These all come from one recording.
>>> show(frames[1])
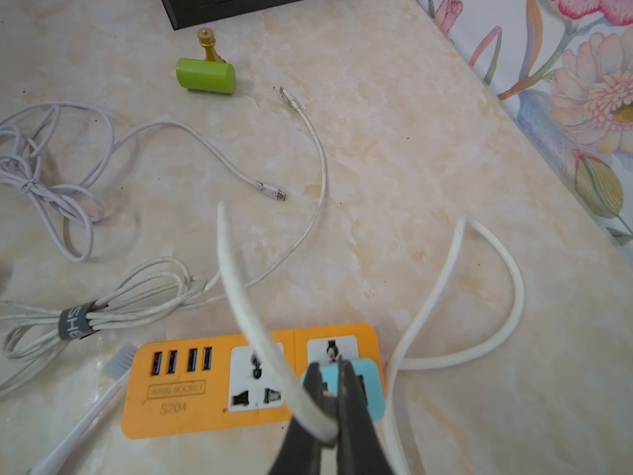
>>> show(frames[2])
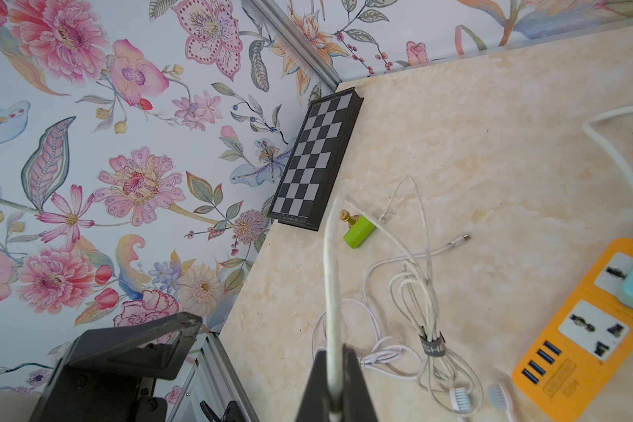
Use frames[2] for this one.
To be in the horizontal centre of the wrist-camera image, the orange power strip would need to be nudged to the left.
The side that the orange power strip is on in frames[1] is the left.
